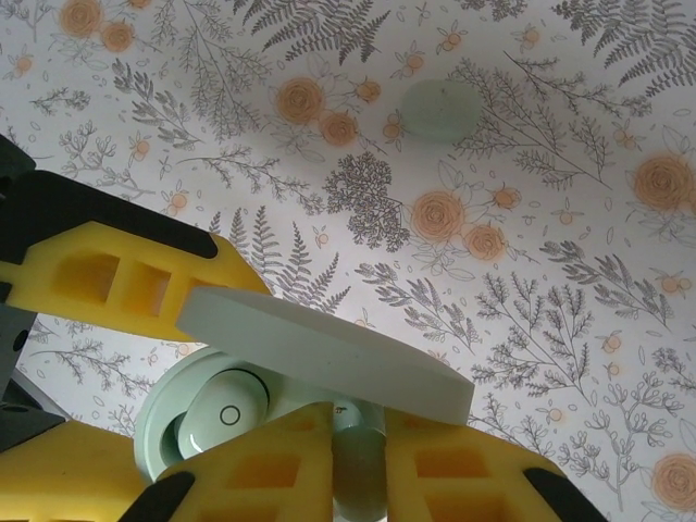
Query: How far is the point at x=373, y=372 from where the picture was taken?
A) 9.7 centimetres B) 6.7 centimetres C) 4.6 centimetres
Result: B
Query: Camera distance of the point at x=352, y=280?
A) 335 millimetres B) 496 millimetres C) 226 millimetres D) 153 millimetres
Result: A
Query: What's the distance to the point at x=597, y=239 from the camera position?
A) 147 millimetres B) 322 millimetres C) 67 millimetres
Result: B
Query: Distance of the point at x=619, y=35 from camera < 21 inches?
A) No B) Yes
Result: B
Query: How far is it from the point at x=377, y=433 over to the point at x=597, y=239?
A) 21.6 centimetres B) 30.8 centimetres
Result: B
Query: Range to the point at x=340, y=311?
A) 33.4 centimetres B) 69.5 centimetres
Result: A
